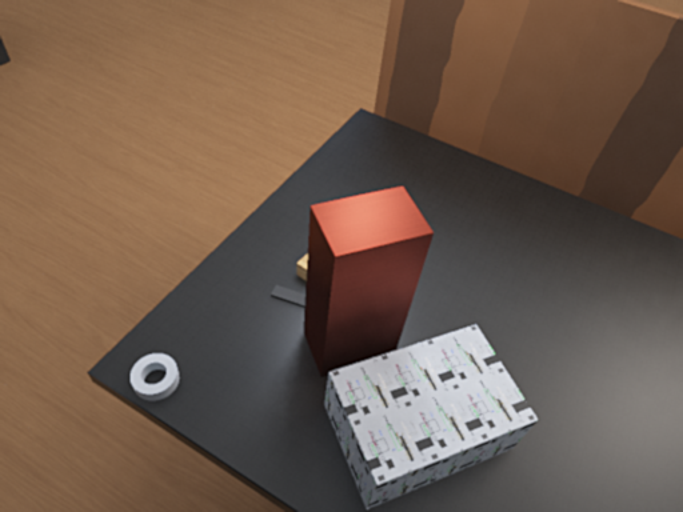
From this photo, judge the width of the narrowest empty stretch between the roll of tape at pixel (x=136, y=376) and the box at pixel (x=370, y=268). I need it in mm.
175 millimeters
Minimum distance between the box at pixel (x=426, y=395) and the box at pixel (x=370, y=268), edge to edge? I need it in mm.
36 millimeters
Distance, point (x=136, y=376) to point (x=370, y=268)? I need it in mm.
340 millimeters
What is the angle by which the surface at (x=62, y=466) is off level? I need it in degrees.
0°
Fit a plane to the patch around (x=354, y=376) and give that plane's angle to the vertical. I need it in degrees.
90°
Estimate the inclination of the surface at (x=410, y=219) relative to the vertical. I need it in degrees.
90°
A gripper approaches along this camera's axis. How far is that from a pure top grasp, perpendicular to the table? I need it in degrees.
41°
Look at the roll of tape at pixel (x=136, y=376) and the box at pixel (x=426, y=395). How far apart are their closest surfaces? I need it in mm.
192 millimeters
